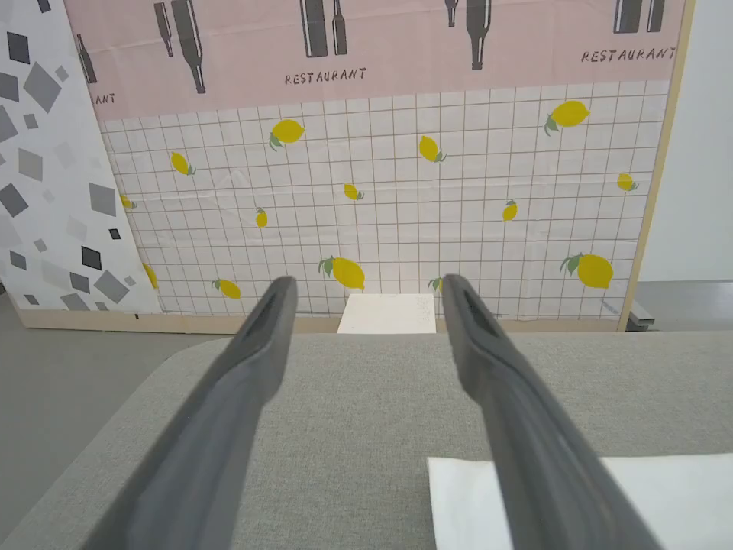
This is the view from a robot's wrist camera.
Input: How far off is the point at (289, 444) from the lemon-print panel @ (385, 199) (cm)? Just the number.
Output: 66.1
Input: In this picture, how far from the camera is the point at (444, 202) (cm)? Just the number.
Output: 87.4
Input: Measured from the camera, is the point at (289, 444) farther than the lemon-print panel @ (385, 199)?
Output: Nope
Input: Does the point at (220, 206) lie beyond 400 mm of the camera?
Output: Yep
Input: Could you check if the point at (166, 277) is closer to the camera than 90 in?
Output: Yep
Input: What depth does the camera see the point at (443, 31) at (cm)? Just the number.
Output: 72.0
